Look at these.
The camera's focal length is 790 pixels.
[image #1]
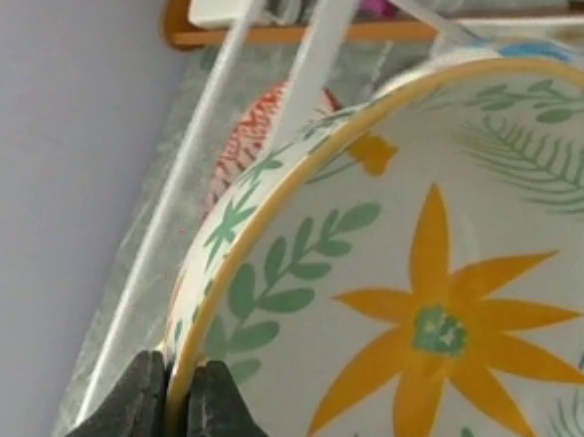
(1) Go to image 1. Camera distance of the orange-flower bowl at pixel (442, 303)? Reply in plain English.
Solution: Roughly 0.194 meters.
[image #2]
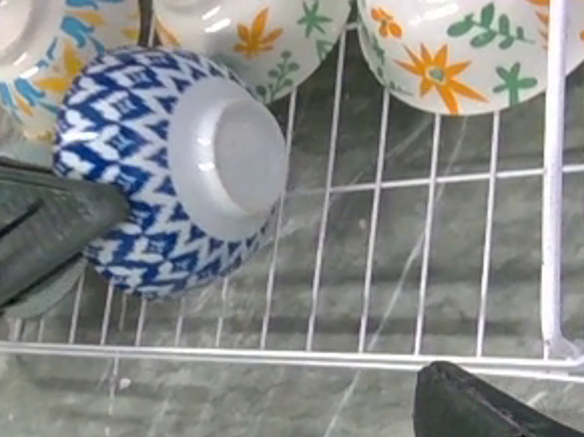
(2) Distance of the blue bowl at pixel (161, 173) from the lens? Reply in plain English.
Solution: Roughly 0.295 meters from the viewpoint.
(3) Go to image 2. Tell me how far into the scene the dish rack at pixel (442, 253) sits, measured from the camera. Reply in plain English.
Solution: The camera is 0.391 meters from the dish rack at pixel (442, 253).
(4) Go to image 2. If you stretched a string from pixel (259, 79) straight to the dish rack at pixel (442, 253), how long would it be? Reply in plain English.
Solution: Around 0.125 meters.
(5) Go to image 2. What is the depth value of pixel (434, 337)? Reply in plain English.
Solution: It's about 0.381 meters away.
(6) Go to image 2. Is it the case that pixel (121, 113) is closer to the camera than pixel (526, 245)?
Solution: Yes
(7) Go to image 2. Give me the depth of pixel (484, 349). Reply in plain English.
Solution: Somewhere near 0.368 meters.
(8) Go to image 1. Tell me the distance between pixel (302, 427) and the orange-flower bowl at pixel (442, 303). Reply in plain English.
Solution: Best guess: 0.046 meters.
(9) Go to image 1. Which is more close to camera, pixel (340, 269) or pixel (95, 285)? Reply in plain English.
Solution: Pixel (340, 269) is closer.
